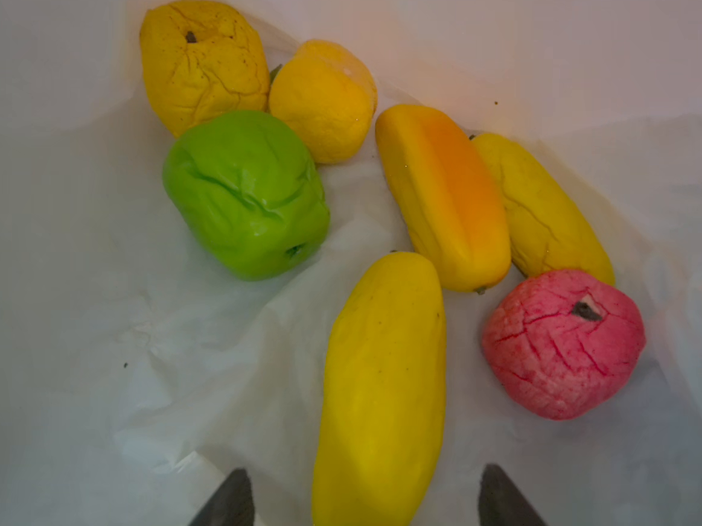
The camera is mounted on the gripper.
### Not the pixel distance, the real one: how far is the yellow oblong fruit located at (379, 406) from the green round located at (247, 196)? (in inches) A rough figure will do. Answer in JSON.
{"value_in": 4}

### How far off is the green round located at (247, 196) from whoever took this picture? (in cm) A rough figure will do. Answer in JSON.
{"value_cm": 18}

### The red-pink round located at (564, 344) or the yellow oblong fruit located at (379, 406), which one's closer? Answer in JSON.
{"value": "yellow oblong fruit"}

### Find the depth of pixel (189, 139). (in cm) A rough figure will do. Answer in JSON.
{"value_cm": 19}

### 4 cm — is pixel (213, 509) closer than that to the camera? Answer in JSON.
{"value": false}

